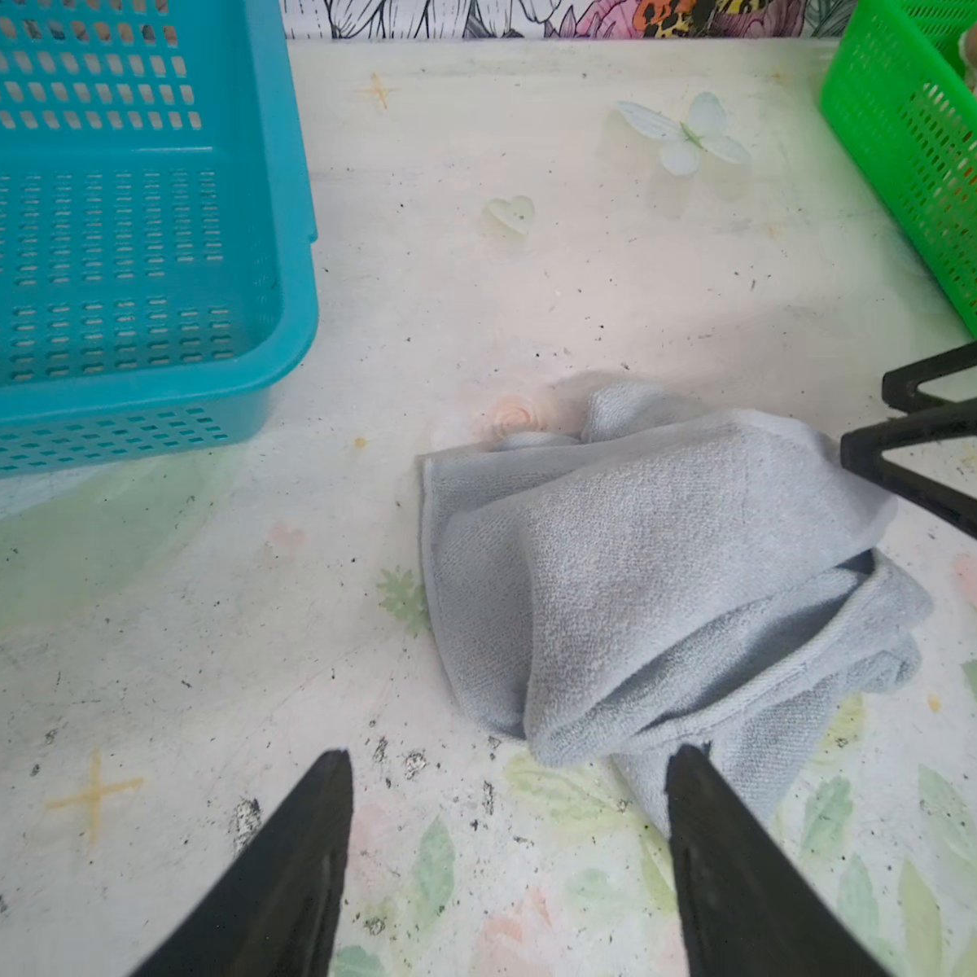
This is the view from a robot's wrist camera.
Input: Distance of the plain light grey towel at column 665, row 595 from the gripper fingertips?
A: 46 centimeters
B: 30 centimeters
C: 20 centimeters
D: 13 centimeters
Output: D
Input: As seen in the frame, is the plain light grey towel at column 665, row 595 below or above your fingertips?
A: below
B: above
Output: B
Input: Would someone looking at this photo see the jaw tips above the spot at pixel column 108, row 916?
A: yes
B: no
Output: A
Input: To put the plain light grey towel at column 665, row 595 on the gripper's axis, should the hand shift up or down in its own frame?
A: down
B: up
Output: A
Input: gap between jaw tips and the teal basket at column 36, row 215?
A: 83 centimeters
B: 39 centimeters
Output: B
